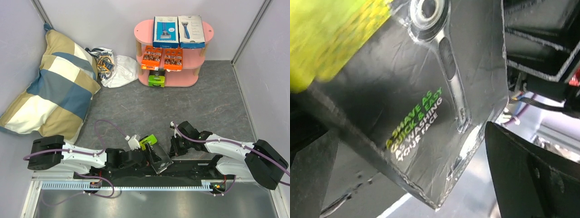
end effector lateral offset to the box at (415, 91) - right: 0.3 centimeters
